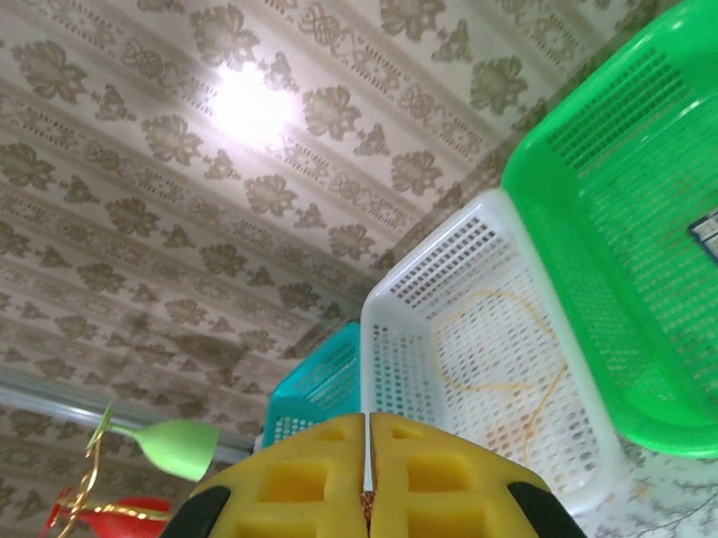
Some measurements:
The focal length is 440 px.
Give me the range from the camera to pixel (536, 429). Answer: I'd estimate 43.9 cm.
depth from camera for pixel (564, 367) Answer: I'd estimate 44.4 cm.
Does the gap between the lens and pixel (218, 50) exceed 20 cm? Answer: yes
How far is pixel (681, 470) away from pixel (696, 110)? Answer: About 35.5 cm, straight-line.
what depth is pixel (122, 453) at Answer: Close to 88.1 cm.
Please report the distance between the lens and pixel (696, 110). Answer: Maybe 45.0 cm.
